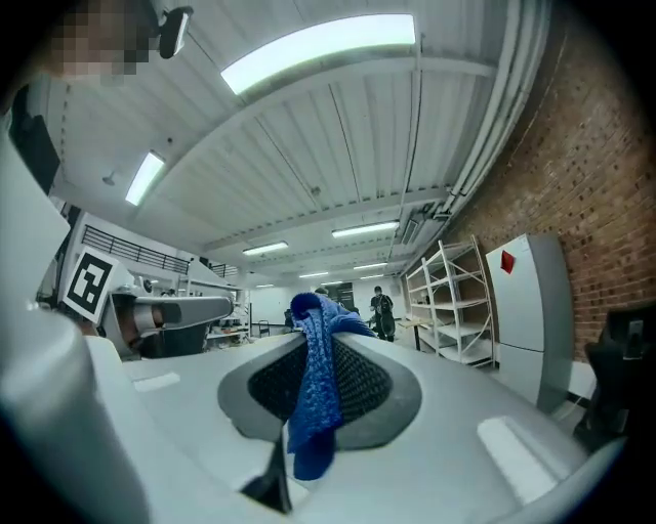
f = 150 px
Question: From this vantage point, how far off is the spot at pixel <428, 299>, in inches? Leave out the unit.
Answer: 123.7

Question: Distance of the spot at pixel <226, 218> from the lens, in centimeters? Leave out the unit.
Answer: 253.3

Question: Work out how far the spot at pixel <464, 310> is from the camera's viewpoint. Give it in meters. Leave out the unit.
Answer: 2.230

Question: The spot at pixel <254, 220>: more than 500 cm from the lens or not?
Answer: no

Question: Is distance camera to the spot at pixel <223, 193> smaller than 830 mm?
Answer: no

